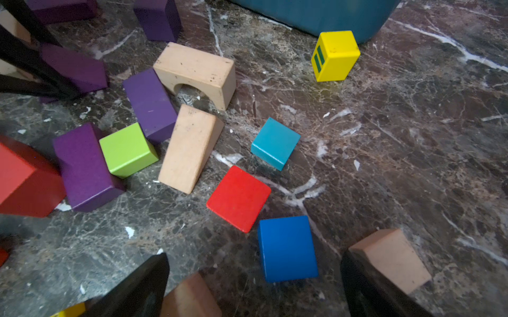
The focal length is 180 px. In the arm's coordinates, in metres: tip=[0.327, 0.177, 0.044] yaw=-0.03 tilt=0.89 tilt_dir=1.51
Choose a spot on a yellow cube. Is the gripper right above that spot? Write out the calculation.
Yellow cube: pixel (336, 54)
Where the gripper would land: (250, 261)
Error right in the image ≈ 0.070 m
Error up in the image ≈ 0.149 m
Image right, in the arm's axes = (cos(yaw), sin(yaw)) = (cos(-0.03), sin(-0.03)) = (1.000, -0.030)
Image up, in the arm's axes = (-sin(yaw), cos(yaw)) = (0.030, 1.000)
Move = error right × image right + error up × image up = 0.070 × (1.000, -0.030) + 0.149 × (0.030, 1.000) = (0.074, 0.147) m
Goal = tip + move = (0.327, 0.177) + (0.074, 0.147) = (0.401, 0.324) m
Distance to move = √(0.074² + 0.147²) = 0.165 m
Lined up (within 0.02 m)? 0.165 ≥ 0.02, so no
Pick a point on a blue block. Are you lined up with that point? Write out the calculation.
Blue block: pixel (284, 237)
Where the gripper would land: (250, 261)
Error right in the image ≈ 0.018 m
Error up in the image ≈ 0.013 m
Image right, in the arm's axes = (cos(yaw), sin(yaw)) = (cos(-0.03), sin(-0.03)) = (1.000, -0.030)
Image up, in the arm's axes = (-sin(yaw), cos(yaw)) = (0.030, 1.000)
Move = error right × image right + error up × image up = 0.018 × (1.000, -0.030) + 0.013 × (0.030, 1.000) = (0.018, 0.012) m
Goal = tip + move = (0.327, 0.177) + (0.018, 0.012) = (0.345, 0.189) m
Distance to move = √(0.018² + 0.012²) = 0.022 m
Lined up (within 0.02 m)? 0.022 ≥ 0.02, so no
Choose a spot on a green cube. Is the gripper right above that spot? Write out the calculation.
Green cube: pixel (129, 153)
Where the gripper would land: (250, 261)
Error right in the image ≈ -0.092 m
Error up in the image ≈ 0.066 m
Image right, in the arm's axes = (cos(yaw), sin(yaw)) = (cos(-0.03), sin(-0.03)) = (1.000, -0.030)
Image up, in the arm's axes = (-sin(yaw), cos(yaw)) = (0.030, 1.000)
Move = error right × image right + error up × image up = -0.092 × (1.000, -0.030) + 0.066 × (0.030, 1.000) = (-0.090, 0.069) m
Goal = tip + move = (0.327, 0.177) + (-0.090, 0.069) = (0.237, 0.246) m
Distance to move = √((-0.090)² + 0.069²) = 0.113 m
Lined up (within 0.02 m)? 0.113 ≥ 0.02, so no
